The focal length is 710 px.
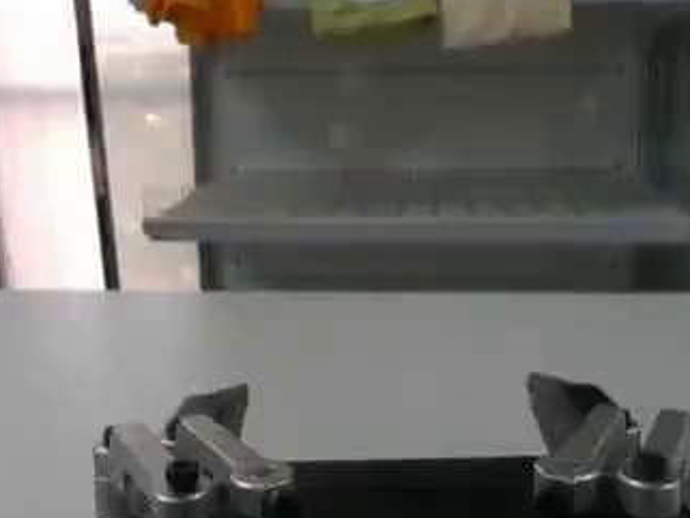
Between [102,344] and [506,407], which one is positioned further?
[102,344]

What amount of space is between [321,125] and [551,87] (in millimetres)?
469

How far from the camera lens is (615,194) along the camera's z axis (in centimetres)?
123.3

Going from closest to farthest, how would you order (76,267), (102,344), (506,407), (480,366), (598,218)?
(506,407)
(480,366)
(102,344)
(598,218)
(76,267)

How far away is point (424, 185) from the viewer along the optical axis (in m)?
1.32

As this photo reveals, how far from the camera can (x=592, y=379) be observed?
43.0cm

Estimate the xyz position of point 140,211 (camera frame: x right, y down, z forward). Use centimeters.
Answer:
(-34.2, -8.0, 121.2)

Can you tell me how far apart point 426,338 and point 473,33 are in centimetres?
65.9

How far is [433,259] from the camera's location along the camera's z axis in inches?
58.12

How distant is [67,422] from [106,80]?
1.49m

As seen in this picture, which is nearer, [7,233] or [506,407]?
[506,407]

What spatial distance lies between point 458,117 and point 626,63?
1.115 feet

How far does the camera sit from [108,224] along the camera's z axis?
1087mm

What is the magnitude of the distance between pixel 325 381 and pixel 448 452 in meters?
0.11

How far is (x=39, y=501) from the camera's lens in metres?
0.33

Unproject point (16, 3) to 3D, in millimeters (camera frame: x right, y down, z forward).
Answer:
(-797, -621, 1745)

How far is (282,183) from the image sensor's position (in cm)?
138.9

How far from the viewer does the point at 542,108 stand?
140.1 centimetres

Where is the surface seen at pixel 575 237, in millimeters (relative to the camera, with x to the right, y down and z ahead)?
(353, -33, 1076)

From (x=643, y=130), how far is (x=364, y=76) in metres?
0.57

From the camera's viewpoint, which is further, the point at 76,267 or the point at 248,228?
the point at 76,267

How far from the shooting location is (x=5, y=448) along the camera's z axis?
37.8 centimetres

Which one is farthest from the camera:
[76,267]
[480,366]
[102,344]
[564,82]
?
[76,267]
